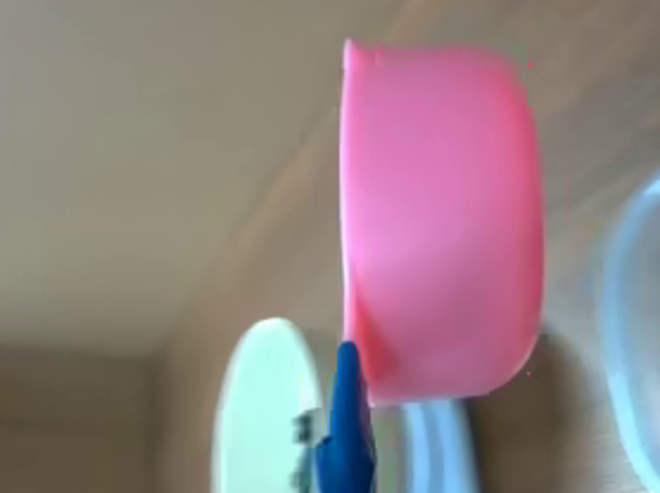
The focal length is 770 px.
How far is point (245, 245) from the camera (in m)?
0.82
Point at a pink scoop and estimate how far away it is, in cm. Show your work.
Position in the image: (440, 190)
Edge pixels: (436, 48), (447, 396)
Apparent size = √((447 − 436)² + (396 − 48)²) = 348 px
True size ≈ 6.3 cm
Depth = focal length × true size ÷ apparent size = 770 × 6.3 ÷ 348 = 13.9 cm
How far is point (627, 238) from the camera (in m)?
0.25
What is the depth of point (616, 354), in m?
0.25
